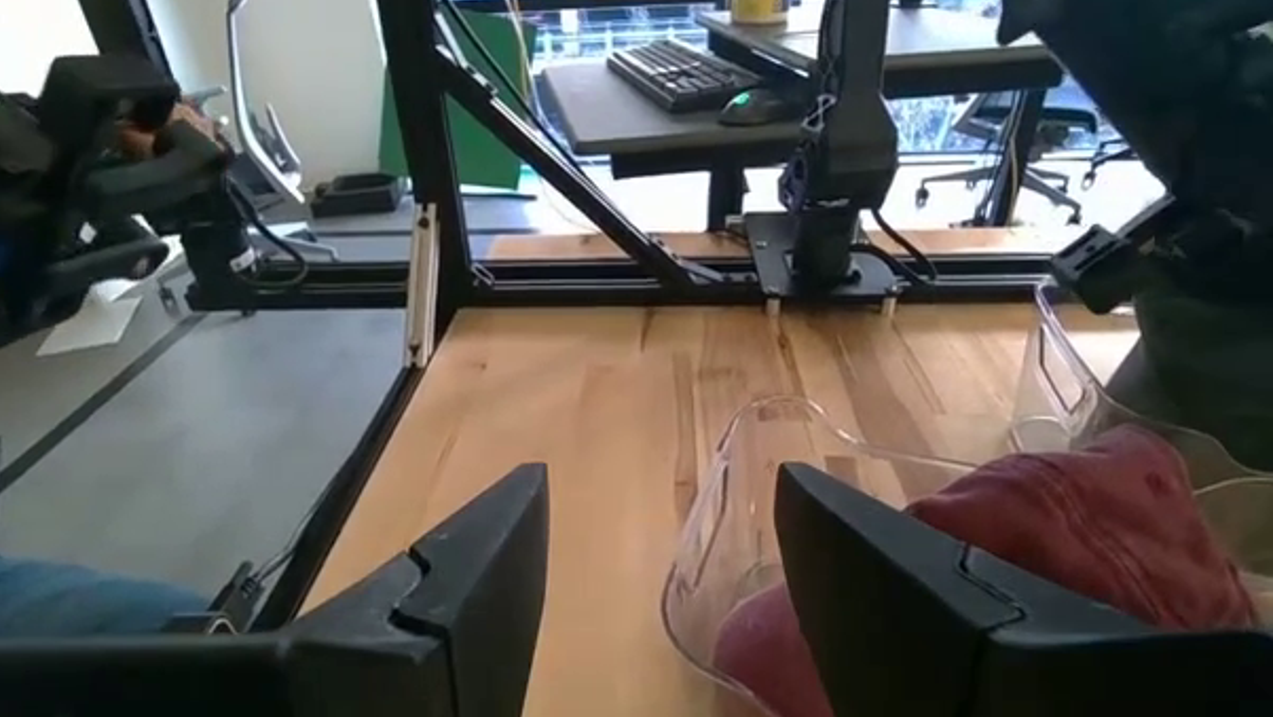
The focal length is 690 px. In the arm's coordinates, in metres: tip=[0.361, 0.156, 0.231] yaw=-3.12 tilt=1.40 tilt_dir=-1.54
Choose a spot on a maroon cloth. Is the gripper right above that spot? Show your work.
Maroon cloth: pixel (1087, 515)
Going straight down, the gripper lands: below the picture
Error right in the picture ≈ 0.161 m
Error up in the picture ≈ 0.112 m
Picture right, in the arm's axes = (cos(yaw), sin(yaw)) = (cos(-3.12), sin(-3.12)) = (-1.000, -0.022)
Picture up, in the arm's axes = (-sin(yaw), cos(yaw)) = (0.022, -1.000)
Move = error right × picture right + error up × picture up = 0.161 × (-1.000, -0.022) + 0.112 × (0.022, -1.000) = (-0.159, -0.116) m
Target = tip + move = (0.361, 0.156) + (-0.159, -0.116) = (0.202, 0.040) m
Distance to move = √((-0.159)² + (-0.116)²) = 0.197 m
Lined up (within 0.02 m)? 0.197 ≥ 0.02, so no
